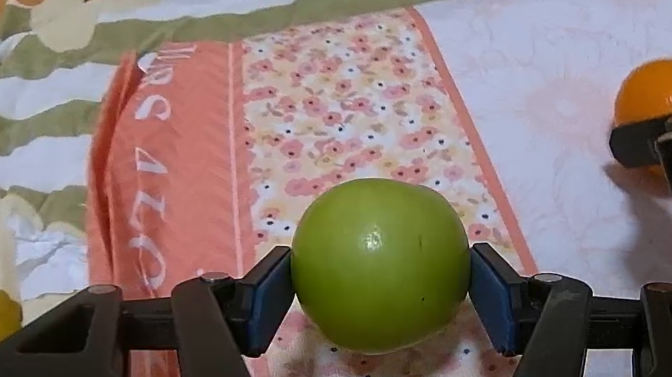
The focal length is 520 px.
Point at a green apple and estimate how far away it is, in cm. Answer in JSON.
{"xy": [381, 263], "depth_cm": 12.6}
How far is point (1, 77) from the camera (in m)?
0.602
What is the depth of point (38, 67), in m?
0.612
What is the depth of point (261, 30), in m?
0.618
